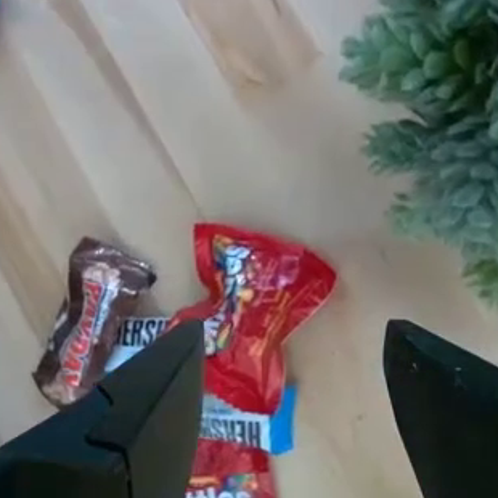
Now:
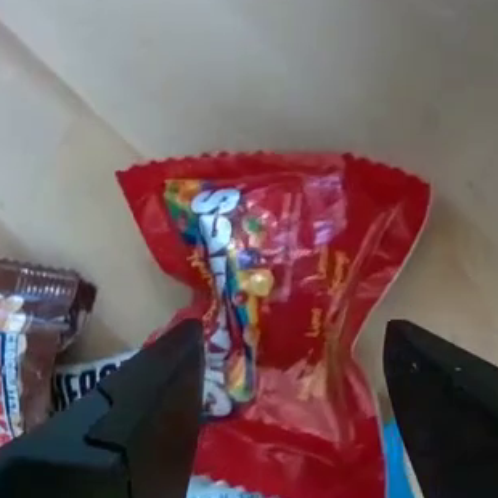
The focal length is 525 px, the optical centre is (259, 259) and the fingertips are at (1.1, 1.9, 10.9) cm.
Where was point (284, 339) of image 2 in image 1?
[250, 323]
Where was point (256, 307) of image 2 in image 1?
[241, 305]
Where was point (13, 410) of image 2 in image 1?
[97, 327]
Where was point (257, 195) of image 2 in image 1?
[257, 254]
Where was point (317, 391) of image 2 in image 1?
[258, 352]
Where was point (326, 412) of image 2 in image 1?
[258, 364]
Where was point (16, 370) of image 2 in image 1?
[108, 306]
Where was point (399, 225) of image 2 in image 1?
[319, 289]
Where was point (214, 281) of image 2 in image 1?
[224, 289]
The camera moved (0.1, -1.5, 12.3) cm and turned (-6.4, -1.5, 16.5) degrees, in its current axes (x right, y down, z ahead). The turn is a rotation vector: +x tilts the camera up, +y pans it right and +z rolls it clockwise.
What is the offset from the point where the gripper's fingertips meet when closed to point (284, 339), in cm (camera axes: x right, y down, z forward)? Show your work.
Same point in image 1: (250, 323)
Lens distortion: small
Corrected for the turn = (250, 323) rotated by (6.4, 1.5, -16.5) degrees = (274, 263)
Shift in y = 263 - 339 = -76 px
Pixels from centre = 263 - 259 = 4 px
Depth = (focal length × move down - pixels from centre × move ahead) / shift = (525 × (-1.5) - 4 × 12.3) / (-76) = (-787.5 - 49.2) / (-76) = -836.7 / (-76) = 11.0 cm
Right of the camera = (x - centre x) × depth / focal length = (284 - 259) × 11.0 / 525 = 0.5 cm
Down from the camera = (y - centre y) × depth / focal length = (339 - 259) × 11.0 / 525 = 1.7 cm
From the fingertips = (right, down, depth) - fingertips = (0.5, 1.7, 11.0) - (1.1, 1.9, 10.9) = (-0.6, -0.2, 0.1) cm
Between the fingers? yes
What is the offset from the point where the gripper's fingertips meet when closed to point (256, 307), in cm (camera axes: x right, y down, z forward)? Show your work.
Same point in image 1: (241, 305)
Lens distortion: small
Corrected for the turn = (241, 305) rotated by (6.4, 1.5, -16.5) degrees = (260, 248)
Shift in y = 248 - 307 = -59 px
Pixels from centre = 248 - 259 = -11 px
Depth = (focal length × move down - pixels from centre × move ahead) / shift = (525 × (-1.5) - (-11) × 12.3) / (-59) = (-787.5 - (-135.3)) / (-59) = -652.2 / (-59) = 11.1 cm
Right of the camera = (x - centre x) × depth / focal length = (256 - 259) × 11.1 / 525 = -0.1 cm
Down from the camera = (y - centre y) × depth / focal length = (307 - 259) × 11.1 / 525 = 1.0 cm
From the fingertips = (right, down, depth) - fingertips = (-0.1, 1.0, 11.1) - (1.1, 1.9, 10.9) = (-1.2, -0.9, 0.2) cm
Between the fingers? yes
